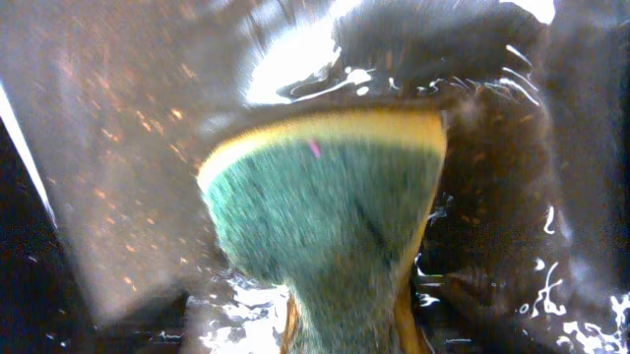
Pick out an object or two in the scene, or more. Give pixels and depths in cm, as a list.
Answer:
- green-and-yellow sponge (325, 216): 7.5 cm

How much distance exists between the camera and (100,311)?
0.122 metres

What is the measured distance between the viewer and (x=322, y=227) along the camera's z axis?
76 mm

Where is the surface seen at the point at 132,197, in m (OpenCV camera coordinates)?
(-0.059, 0.007, 0.105)

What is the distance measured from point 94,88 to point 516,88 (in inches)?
4.59

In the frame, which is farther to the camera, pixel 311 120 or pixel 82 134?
pixel 82 134

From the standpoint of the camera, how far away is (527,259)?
0.278 ft

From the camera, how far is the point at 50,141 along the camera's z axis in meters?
0.105

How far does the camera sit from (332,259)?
0.078m

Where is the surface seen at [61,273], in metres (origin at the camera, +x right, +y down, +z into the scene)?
(-0.093, 0.036, 0.117)

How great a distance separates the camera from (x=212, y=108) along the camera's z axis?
9.1 centimetres

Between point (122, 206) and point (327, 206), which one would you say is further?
point (122, 206)

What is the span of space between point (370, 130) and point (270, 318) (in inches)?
2.84

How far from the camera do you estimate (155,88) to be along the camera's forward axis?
0.093 meters

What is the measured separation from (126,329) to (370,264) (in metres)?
0.055

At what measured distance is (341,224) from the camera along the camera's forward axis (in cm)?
7.5

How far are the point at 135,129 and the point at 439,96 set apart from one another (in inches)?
3.46
